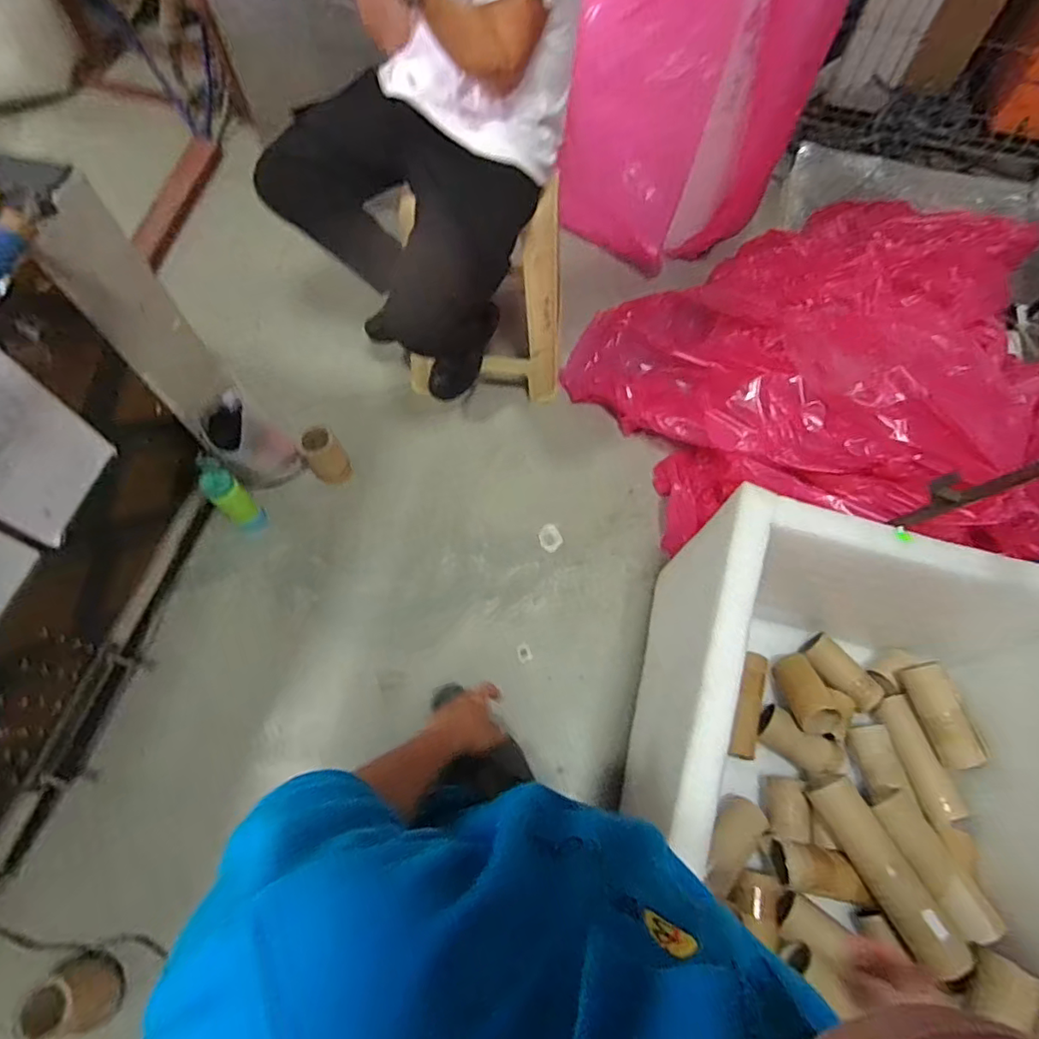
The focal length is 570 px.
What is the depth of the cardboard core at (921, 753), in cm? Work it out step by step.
Edge pixels: (891, 695), (952, 824)
Physical size ≈ 29.2 cm
Size in pixels = √((952 - 891)² + (824 - 695)²) = 143 px
Distance from the camera = focal length · physical size / size in pixels = 570 · 29.2 / 143 = 116.4 cm
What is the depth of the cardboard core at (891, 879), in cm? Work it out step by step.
Edge pixels: (818, 779), (961, 979)
Physical size ≈ 43.5 cm
Size in pixels = √((961 - 818)² + (979 - 779)²) = 246 px
Distance from the camera = focal length · physical size / size in pixels = 570 · 43.5 / 246 = 100.8 cm
